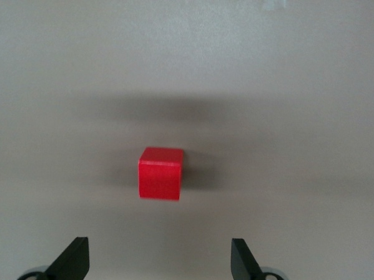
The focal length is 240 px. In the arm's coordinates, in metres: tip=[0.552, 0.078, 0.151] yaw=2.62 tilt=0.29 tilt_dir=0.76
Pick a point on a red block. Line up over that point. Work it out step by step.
Red block: at (160, 173)
Going straight down, the gripper lands at: (174, 173)
Offset right in the picture ≈ -0.016 m
Offset up in the picture ≈ -0.001 m
Picture right, in the arm's axes = (cos(yaw), sin(yaw)) = (cos(2.62), sin(2.62)) = (-0.867, 0.498)
Picture up, in the arm's axes = (-sin(yaw), cos(yaw)) = (-0.498, -0.867)
Move = offset right · picture right + offset up · picture up = -0.016 · (-0.867, 0.498) + (-0.001) · (-0.498, -0.867) = (0.014, -0.007) m
New position = tip + move = (0.552, 0.078) + (0.014, -0.007) = (0.566, 0.071) m
Distance to move = √(0.014² + (-0.007)²) = 0.016 m
Lined up to begin with (within 0.02 m)? 0.016 < 0.02, so yes
